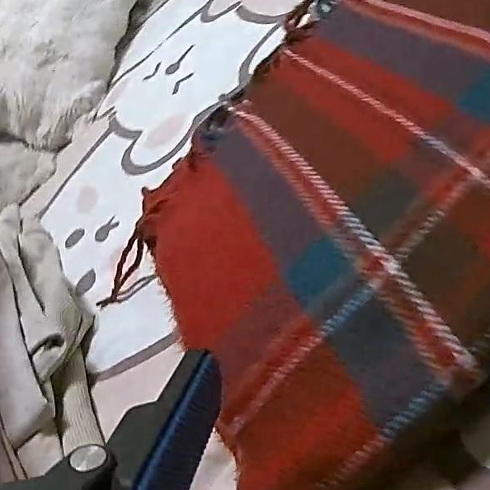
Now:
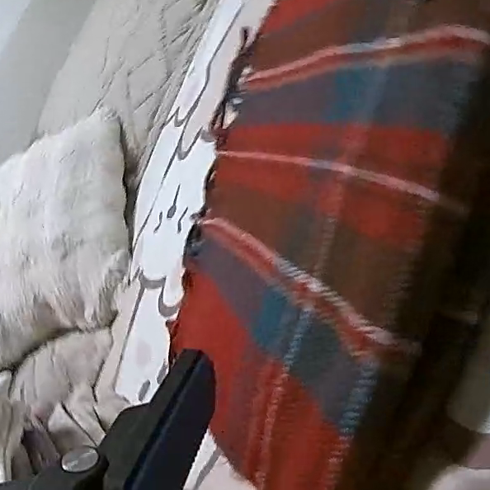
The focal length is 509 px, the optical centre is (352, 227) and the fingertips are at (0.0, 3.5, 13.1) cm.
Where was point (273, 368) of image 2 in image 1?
[305, 326]
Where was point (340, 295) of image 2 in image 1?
[421, 293]
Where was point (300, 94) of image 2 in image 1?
[423, 52]
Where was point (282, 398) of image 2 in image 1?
[305, 361]
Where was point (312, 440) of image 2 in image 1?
[336, 423]
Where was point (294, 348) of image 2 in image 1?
[339, 317]
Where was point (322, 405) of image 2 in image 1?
[363, 394]
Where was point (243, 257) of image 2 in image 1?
[291, 182]
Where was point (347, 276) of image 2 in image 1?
[441, 280]
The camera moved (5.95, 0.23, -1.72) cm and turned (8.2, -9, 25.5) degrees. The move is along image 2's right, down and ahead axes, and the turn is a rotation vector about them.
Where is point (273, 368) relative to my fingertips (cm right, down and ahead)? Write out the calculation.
In image 1: (305, 326)
Lens distortion: small
Corrected for the turn = (305, 326) rotated by (-8.2, 9, -25.5) degrees = (448, 396)
Shift in x = 448 - 273 = 175 px
Pixels from centre = 448 - 352 = 96 px
Depth = (focal length * move right - pixels from centre * move ahead) / shift = (509 * 5.95 - 96 * (-1.72)) / 175 = (3028.55 - (-165.12)) / 175 = 3193.67 / 175 = 18.2 cm
Right of the camera ~ -2.9 cm
Down from the camera ~ 5.3 cm
Offset = (right, down, depth) - fingertips = (-2.9, 5.3, 18.2) - (0.0, 3.5, 13.1) = (-2.9, 1.8, 5.1) cm
Is that point where the fingertips would close? no
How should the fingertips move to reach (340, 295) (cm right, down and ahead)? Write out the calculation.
In image 1: (421, 293)
Lens distortion: small
Corrected for the turn = (421, 293) rotated by (-8.2, 9, -25.5) degrees = (545, 313)
Shift in x = 545 - 340 = 205 px
Pixels from centre = 545 - 352 = 193 px
Depth = (focal length * move right - pixels from centre * move ahead) / shift = (509 * 5.95 - 193 * (-1.72)) / 205 = (3028.55 - (-331.96)) / 205 = 3360.51 / 205 = 16.4 cm
Right of the camera = (x - centre x) * depth / focal length = (340 - 352) * 16.4 / 509 = -0.4 cm
Down from the camera = (y - centre y) * depth / focal length = (295 - 227) * 16.4 / 509 = 2.2 cm
Offset = (right, down, depth) - fingertips = (-0.4, 2.2, 16.4) - (0.0, 3.5, 13.1) = (-0.4, -1.3, 3.3) cm
Is that point where the fingertips would close? no
